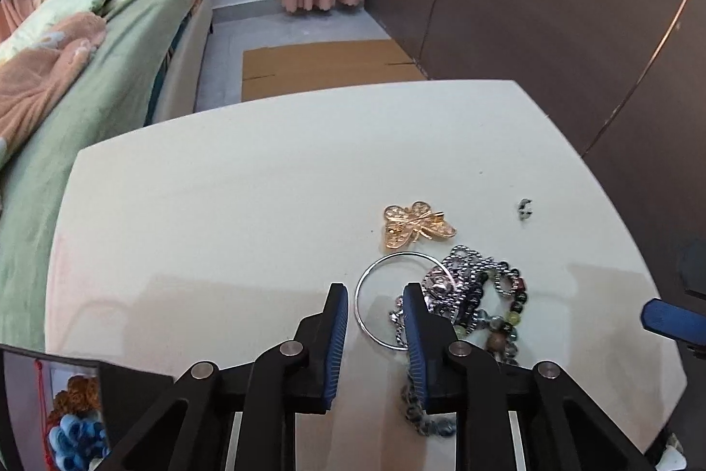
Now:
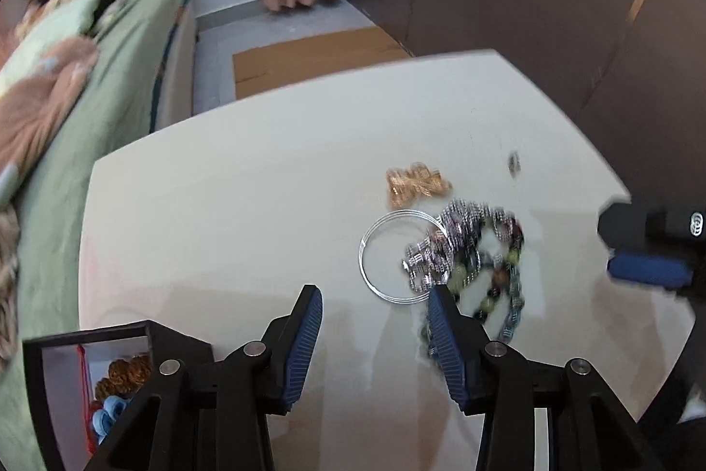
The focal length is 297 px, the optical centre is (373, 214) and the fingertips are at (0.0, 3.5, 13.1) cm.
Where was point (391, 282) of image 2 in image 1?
[380, 328]
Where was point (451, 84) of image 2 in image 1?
[466, 114]
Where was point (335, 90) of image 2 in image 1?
[342, 106]
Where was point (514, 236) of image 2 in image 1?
[516, 295]
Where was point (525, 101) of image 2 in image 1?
[542, 142]
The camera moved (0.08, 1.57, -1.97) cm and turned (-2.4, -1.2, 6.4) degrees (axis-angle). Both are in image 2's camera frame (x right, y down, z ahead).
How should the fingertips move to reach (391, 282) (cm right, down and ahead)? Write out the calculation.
Match in image 1: (380, 328)
Lens distortion: too large to triangulate
Depth by eye ≈ 15.5 cm
Right of the camera = (x − centre x) × depth / focal length = (391 − 373) × 15.5 / 297 = 0.9 cm
Down from the camera = (y − centre y) × depth / focal length = (282 − 214) × 15.5 / 297 = 3.5 cm
Offset = (right, down, depth) − fingertips = (0.9, 3.5, 15.5) − (0.0, 3.5, 13.1) = (0.9, 0.0, 2.4) cm
Between the fingers? no
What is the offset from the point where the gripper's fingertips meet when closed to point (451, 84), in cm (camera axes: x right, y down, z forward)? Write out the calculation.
Match in image 1: (466, 114)
Lens distortion: too large to triangulate
Depth by eye ≈ 24.8 cm
Right of the camera ≈ 7.2 cm
Down from the camera ≈ -12.0 cm
Offset = (right, down, depth) − fingertips = (7.2, -12.0, 24.8) − (0.0, 3.5, 13.1) = (7.2, -15.5, 11.7) cm
Between the fingers? no
